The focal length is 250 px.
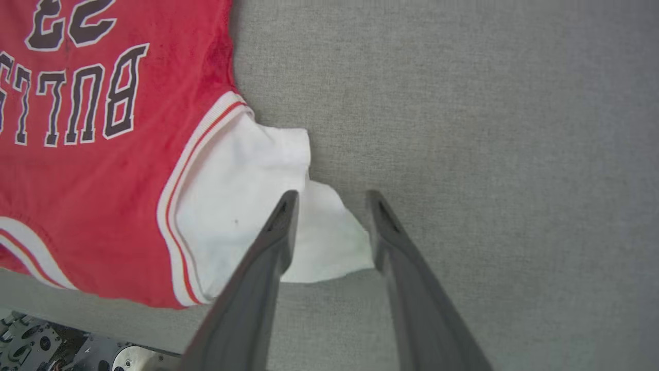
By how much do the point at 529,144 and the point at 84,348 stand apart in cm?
37.7

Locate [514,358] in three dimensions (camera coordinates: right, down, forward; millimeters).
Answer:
(122, 115, 157)

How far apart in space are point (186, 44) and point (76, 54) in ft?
0.32

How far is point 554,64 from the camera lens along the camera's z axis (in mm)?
163

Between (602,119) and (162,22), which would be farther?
(162,22)

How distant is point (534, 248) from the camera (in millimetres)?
157

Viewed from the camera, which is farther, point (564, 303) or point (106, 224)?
point (106, 224)

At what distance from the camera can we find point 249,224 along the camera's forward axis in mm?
156

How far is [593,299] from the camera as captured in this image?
0.15 meters

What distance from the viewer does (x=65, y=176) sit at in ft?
0.60

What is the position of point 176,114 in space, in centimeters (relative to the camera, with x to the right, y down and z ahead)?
(-10.5, -4.8, 17.2)

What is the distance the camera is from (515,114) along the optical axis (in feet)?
0.53

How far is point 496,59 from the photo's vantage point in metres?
0.17

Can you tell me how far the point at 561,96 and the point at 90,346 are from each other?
0.41 m

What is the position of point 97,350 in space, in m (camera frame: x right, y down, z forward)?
(-0.191, 0.139, 0.195)

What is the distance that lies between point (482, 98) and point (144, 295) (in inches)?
10.61

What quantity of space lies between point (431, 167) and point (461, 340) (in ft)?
0.40

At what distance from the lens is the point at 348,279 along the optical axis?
6.64 inches

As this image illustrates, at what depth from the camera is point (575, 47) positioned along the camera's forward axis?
164 millimetres

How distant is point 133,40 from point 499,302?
31.6 centimetres
